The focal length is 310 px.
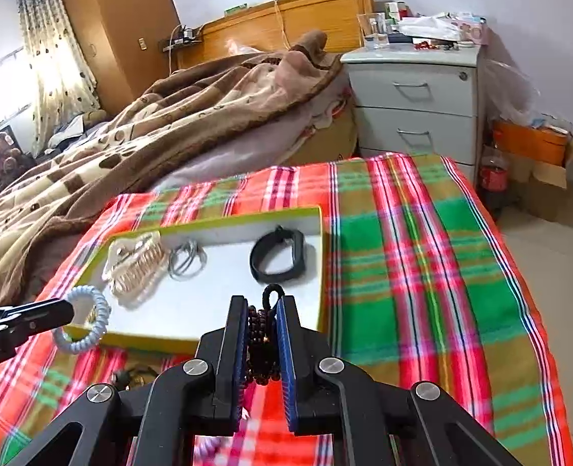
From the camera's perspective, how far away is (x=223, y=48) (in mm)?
1573

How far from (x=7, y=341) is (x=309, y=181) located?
36.6cm

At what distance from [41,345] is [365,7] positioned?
4.506 ft

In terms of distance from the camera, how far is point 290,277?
0.910 ft

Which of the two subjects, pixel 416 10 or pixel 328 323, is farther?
pixel 416 10

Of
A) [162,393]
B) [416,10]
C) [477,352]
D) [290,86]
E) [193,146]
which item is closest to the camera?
[162,393]

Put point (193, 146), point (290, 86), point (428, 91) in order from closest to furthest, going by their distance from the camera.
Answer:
point (193, 146)
point (428, 91)
point (290, 86)

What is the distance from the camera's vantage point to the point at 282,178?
421 millimetres

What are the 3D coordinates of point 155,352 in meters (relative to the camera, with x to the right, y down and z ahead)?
(-0.115, 0.107, 0.246)

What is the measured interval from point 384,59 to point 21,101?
2664mm

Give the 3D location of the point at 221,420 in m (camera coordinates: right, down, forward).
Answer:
(-0.014, 0.043, 0.061)

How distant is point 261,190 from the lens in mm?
410

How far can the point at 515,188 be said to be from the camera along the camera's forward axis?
2.868 feet

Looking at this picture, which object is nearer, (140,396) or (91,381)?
(140,396)

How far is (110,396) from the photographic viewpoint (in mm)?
58

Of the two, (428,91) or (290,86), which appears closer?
(428,91)

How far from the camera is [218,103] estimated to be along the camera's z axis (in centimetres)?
107.4

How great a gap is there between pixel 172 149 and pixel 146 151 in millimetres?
60

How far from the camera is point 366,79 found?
812 millimetres

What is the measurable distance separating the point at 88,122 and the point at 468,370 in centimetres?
266.4

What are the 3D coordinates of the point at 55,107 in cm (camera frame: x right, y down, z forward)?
(-185.6, -102.2, 187.9)

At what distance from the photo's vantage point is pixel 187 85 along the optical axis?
4.375ft

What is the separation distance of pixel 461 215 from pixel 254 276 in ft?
0.733
